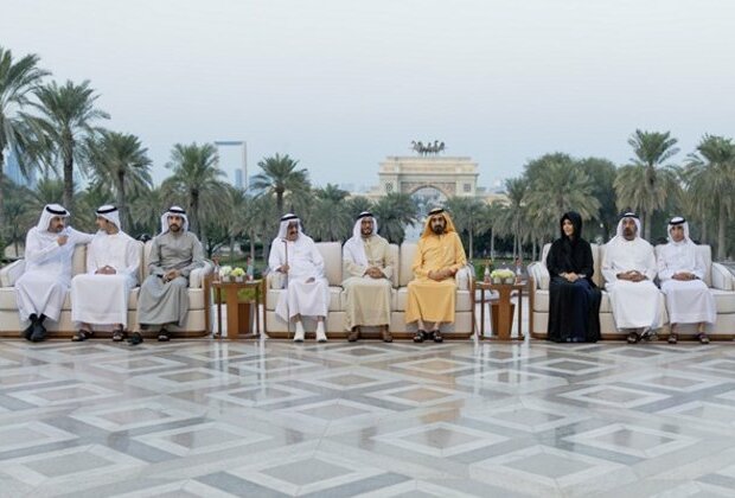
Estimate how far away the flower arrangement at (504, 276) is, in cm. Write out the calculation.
Edges: (490, 276), (516, 276)
Real span ~ 24.9 cm
Apparent span = 516 - 490 = 26 px
Focal length ~ 810 px
Distance = focal length * real span / apparent span = 810 * 24.9 / 26 = 775.7 cm
